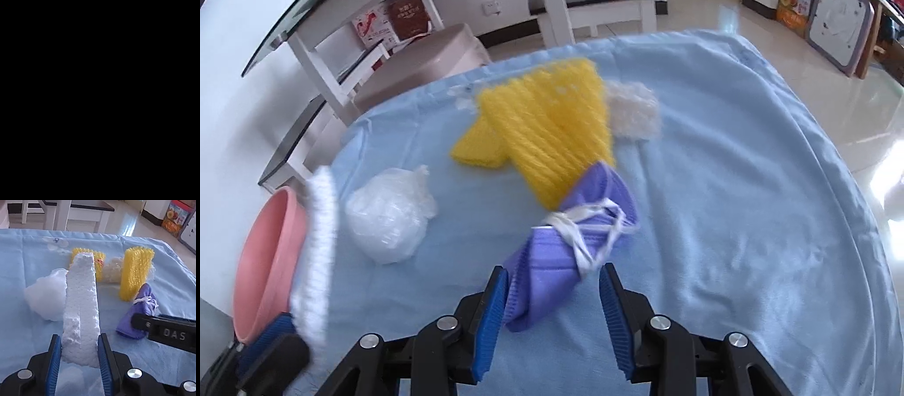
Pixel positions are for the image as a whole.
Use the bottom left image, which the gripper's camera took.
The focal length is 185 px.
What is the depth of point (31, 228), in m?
1.478
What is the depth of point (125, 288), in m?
0.264
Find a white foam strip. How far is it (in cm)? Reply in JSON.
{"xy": [82, 306], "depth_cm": 14.5}
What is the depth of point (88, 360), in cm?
12.6
